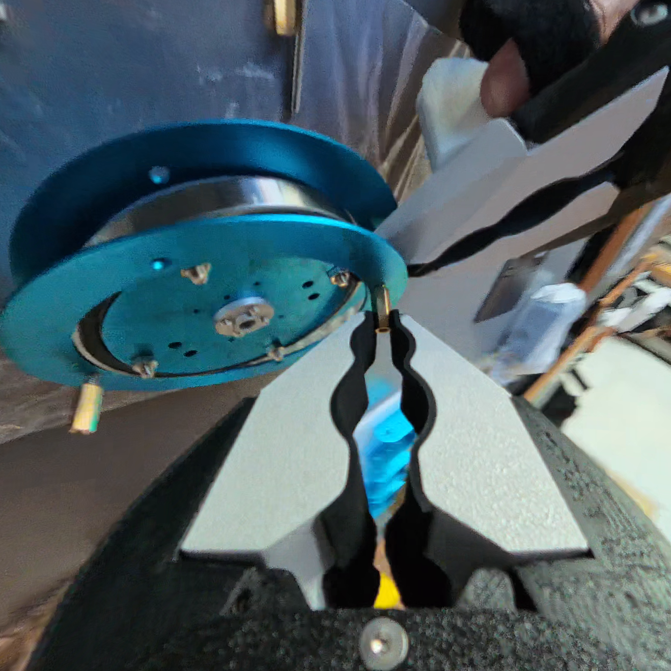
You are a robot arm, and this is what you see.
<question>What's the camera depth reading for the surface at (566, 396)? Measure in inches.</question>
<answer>129.6 inches</answer>
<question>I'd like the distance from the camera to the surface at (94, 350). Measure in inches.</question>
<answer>5.0 inches</answer>
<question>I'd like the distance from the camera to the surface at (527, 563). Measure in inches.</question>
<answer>2.2 inches</answer>
